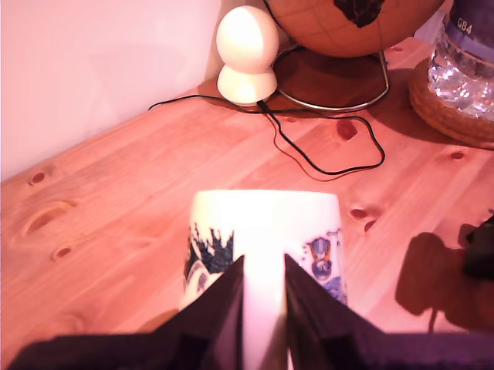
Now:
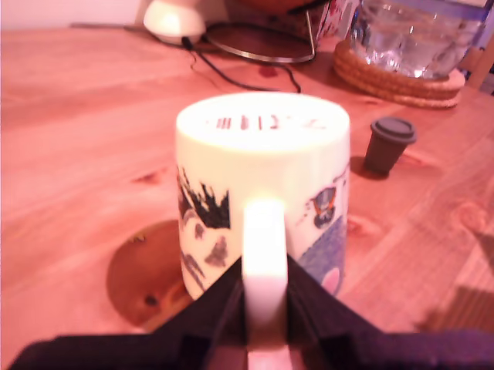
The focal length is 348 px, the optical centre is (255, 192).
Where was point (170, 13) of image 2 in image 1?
[246, 82]
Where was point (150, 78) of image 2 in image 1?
[245, 174]
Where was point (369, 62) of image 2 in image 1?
[453, 109]
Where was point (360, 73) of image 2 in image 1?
[443, 119]
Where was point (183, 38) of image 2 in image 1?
[258, 101]
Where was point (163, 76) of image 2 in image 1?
[255, 169]
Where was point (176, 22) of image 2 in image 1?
[251, 91]
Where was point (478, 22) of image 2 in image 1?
out of view
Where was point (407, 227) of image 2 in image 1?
out of view
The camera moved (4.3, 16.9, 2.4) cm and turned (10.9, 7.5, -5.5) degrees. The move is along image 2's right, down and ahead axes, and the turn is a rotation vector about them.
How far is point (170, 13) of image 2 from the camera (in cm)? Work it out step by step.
In image 1: (246, 82)
Lens distortion: small
With the camera's turn undone = (246, 82) rotated by (-10.9, -7.5, 5.5) degrees = (208, 148)
Disparity in y = 148 - 13 = 135 px
Pixels from centre = 148 - 192 = -44 px
Depth = (focal length × move down - pixels from centre × move ahead) / disparity = (348 × 16.9 - (-44) × 2.4) / 135 = (5881.2 - (-105.6)) / 135 = 5986.8 / 135 = 44.3 cm
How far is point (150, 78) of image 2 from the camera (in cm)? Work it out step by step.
In image 1: (245, 174)
Lens distortion: small
With the camera's turn undone = (245, 174) rotated by (-10.9, -7.5, 5.5) degrees = (197, 238)
Disparity in y = 238 - 78 = 160 px
Pixels from centre = 238 - 192 = 46 px
Depth = (focal length × move down - pixels from centre × move ahead) / disparity = (348 × 16.9 - 46 × 2.4) / 160 = (5881.2 - 110.4) / 160 = 5770.8 / 160 = 36.1 cm
